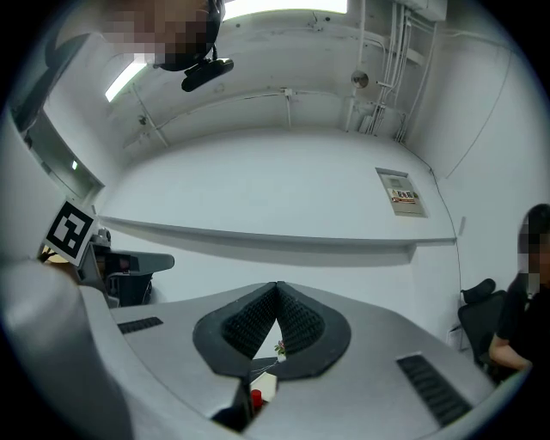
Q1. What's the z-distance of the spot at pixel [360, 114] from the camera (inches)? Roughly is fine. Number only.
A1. 51

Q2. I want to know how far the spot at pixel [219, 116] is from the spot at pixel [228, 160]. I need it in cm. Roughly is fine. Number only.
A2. 97

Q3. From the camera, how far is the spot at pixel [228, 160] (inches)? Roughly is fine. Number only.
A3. 52

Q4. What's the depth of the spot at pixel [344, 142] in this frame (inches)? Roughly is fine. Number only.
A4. 53

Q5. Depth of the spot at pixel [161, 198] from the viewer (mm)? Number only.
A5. 1148

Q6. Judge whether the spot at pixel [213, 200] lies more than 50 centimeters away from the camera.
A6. yes

